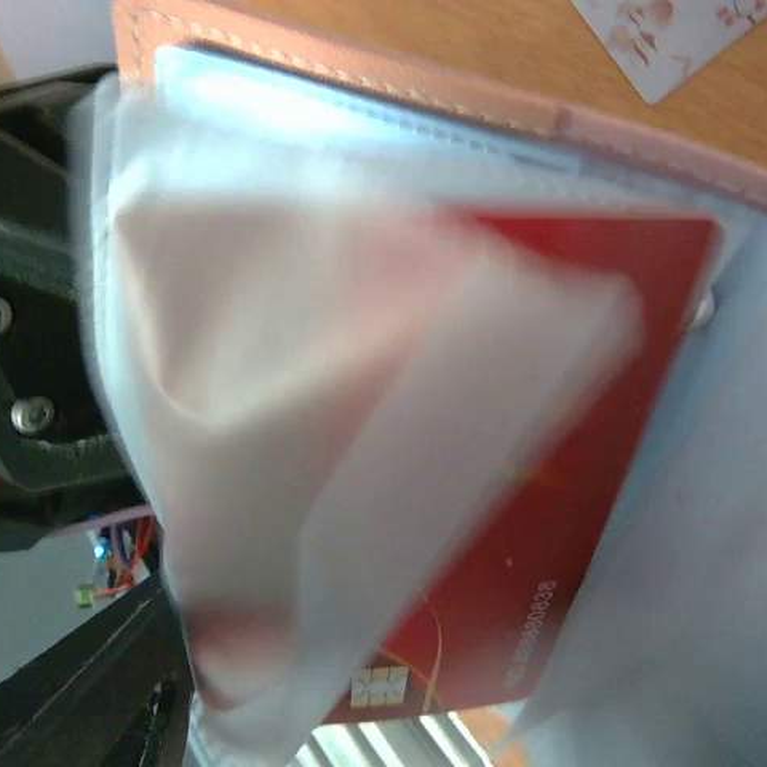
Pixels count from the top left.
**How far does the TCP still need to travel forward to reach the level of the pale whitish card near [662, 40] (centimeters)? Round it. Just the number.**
19

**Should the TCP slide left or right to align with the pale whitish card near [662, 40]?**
right

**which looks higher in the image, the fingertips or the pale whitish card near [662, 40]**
the pale whitish card near [662, 40]

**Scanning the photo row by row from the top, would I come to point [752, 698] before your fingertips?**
no

